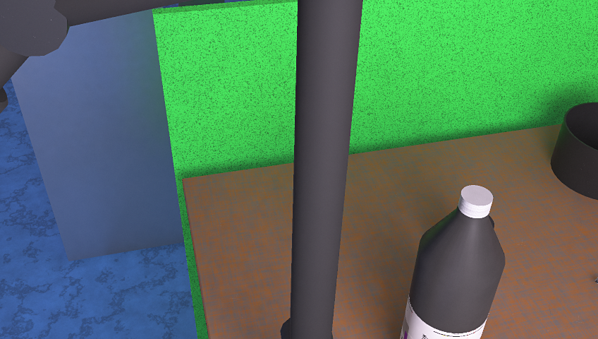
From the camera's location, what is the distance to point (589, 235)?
99.1 cm

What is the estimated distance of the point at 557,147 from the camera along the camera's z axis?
109.9 cm

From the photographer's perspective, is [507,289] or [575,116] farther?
[575,116]

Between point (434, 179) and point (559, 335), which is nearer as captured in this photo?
point (559, 335)

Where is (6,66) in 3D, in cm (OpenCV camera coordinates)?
(-20.6, -7.2, 43.5)

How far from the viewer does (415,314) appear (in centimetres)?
67.2

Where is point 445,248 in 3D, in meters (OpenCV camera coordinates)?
(0.144, 0.078, 0.608)

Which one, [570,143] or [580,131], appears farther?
[580,131]

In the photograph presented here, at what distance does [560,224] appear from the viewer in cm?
100.9

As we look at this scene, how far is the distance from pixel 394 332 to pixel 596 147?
1.993 ft

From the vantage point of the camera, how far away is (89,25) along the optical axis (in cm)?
166.9

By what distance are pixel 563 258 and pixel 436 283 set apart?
16.87 inches

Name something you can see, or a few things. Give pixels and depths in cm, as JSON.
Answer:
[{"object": "bottle", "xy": [455, 272], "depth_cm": 60.4}]

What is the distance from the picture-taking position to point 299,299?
55.2 centimetres

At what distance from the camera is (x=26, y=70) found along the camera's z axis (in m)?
1.70

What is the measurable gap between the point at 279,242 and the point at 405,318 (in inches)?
12.06

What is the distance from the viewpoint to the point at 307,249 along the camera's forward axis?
508 mm

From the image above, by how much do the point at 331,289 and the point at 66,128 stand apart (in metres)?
1.50
